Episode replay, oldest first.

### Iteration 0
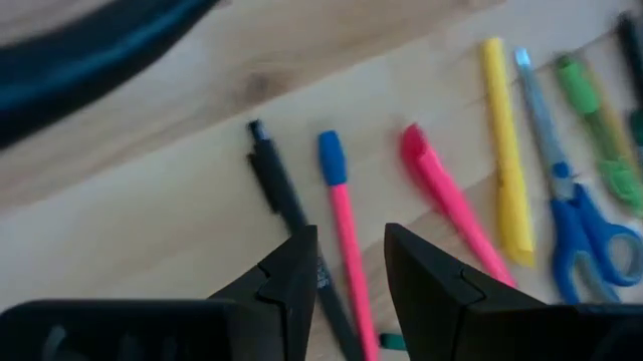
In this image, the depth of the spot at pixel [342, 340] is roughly 165 mm.
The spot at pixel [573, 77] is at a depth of 198 mm.

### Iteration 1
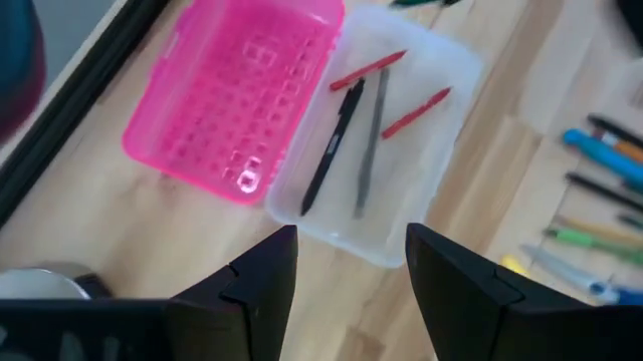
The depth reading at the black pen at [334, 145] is 308 mm.

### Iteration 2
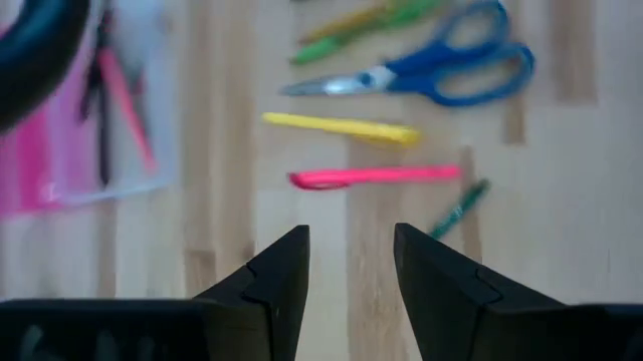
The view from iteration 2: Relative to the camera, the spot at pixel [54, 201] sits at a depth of 381 mm.
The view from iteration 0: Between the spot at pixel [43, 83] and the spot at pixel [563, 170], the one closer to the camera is the spot at pixel [43, 83].
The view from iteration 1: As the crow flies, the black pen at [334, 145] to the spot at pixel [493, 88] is 182 mm.
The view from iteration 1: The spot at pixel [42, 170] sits 300 mm from the camera.
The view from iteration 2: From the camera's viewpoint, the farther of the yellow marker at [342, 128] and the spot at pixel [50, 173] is the spot at pixel [50, 173].
